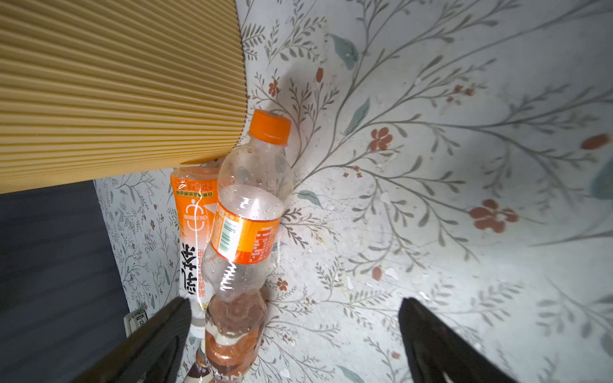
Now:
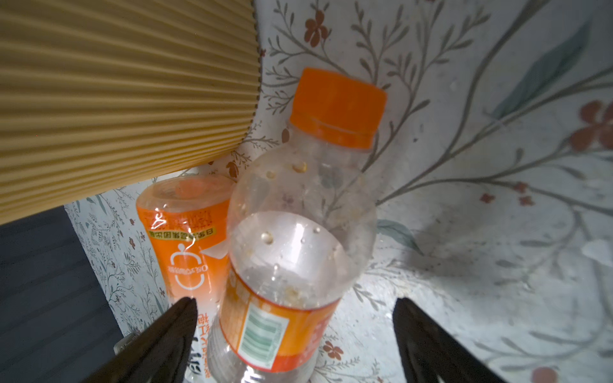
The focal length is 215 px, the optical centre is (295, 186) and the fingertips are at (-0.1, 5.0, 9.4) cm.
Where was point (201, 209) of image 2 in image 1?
[207, 179]
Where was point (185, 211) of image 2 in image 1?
[198, 179]
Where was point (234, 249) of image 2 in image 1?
[222, 194]
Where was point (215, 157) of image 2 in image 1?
[218, 156]
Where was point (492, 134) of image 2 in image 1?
[344, 143]
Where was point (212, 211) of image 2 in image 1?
[212, 182]
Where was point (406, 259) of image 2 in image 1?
[316, 213]
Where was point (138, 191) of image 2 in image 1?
[164, 182]
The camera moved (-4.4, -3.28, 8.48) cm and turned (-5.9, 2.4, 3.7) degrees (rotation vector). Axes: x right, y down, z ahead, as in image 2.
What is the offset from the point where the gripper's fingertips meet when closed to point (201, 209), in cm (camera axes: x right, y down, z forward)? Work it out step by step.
Match in image 1: (207, 179)
Lens distortion: small
Corrected for the turn = (207, 179) rotated by (5.9, -2.4, -3.7) degrees = (195, 163)
Parallax in y = 163 - 209 = -46 px
Pixels from centre = 163 - 186 = -23 px
Depth = (focal length · move down - pixels from centre · move ahead) / parallax = (215 · (-3.28) - (-23) · 8.48) / (-46) = (-705.2 - (-195.04)) / (-46) = -510.16 / (-46) = 11.1 cm
Right of the camera = (x - centre x) · depth / focal length = (201 - 295) · 11.1 / 215 = -4.9 cm
Down from the camera = (y - centre y) · depth / focal length = (209 - 186) · 11.1 / 215 = 1.2 cm
From the fingertips = (right, down, depth) - fingertips = (-4.9, 1.2, 11.1) - (-0.1, 5.0, 9.4) = (-4.8, -3.8, 1.7) cm
Between the fingers? no
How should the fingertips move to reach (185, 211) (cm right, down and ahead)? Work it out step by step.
Match in image 1: (198, 179)
Lens distortion: small
Corrected for the turn = (198, 179) rotated by (5.9, -2.4, -3.7) degrees = (185, 163)
Parallax in y = 163 - 211 = -48 px
Pixels from centre = 163 - 186 = -23 px
Depth = (focal length · move down - pixels from centre · move ahead) / parallax = (215 · (-3.28) - (-23) · 8.48) / (-48) = (-705.2 - (-195.04)) / (-48) = -510.16 / (-48) = 10.6 cm
Right of the camera = (x - centre x) · depth / focal length = (185 - 295) · 10.6 / 215 = -5.4 cm
Down from the camera = (y - centre y) · depth / focal length = (211 - 186) · 10.6 / 215 = 1.2 cm
From the fingertips = (right, down, depth) - fingertips = (-5.4, 1.2, 10.6) - (-0.1, 5.0, 9.4) = (-5.3, -3.8, 1.2) cm
Between the fingers? no
